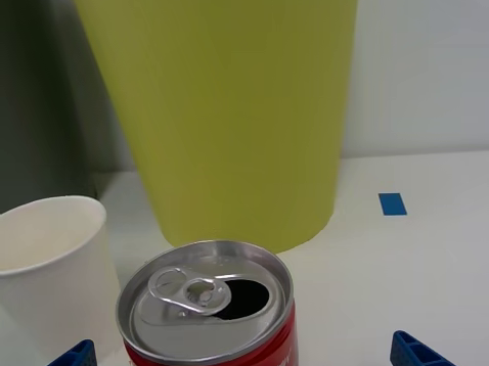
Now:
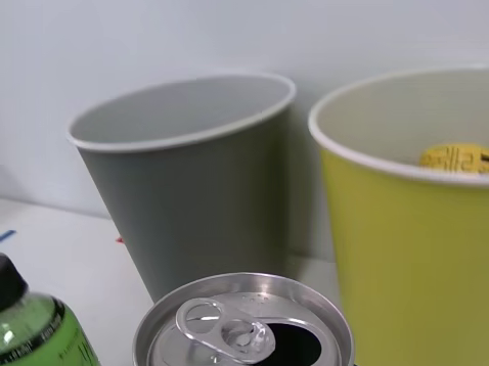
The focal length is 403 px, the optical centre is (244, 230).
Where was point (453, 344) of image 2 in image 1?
[219, 108]
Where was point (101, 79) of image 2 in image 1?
out of view
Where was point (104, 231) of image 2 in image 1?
out of view
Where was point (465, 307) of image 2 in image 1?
[213, 44]
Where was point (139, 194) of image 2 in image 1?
out of view
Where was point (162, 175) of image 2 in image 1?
out of view
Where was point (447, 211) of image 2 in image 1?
out of view
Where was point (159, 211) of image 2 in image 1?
out of view
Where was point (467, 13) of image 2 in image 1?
out of view
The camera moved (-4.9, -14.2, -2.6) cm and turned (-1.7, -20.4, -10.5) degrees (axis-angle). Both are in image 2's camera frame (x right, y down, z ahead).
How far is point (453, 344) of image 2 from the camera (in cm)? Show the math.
Match in image 1: (219, 108)
Lens distortion: small
Corrected for the turn = (219, 108) rotated by (1.7, 20.4, 10.5) degrees = (392, 99)
Parallax in y = 99 - 344 = -245 px
Pixels from centre = 99 - 230 = -131 px
Depth = (focal length * move down - pixels from centre * move ahead) / parallax = (403 * (-14.2) - (-131) * (-2.6)) / (-245) = (-5722.6 - 340.6) / (-245) = -6063.2 / (-245) = 24.7 cm
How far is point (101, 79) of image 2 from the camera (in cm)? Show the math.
Match in image 1: out of view, so can't triangulate
Estimated depth ≈ 51.5 cm
